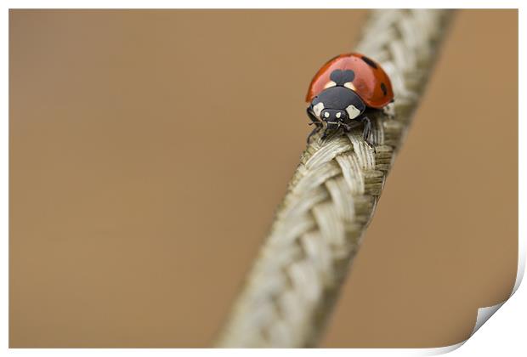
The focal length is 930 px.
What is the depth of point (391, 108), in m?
0.066
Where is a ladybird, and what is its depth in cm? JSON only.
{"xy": [348, 94], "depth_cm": 6.7}
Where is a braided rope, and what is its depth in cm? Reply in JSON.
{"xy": [333, 196], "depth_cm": 5.3}
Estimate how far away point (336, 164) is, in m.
0.056
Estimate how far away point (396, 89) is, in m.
0.066
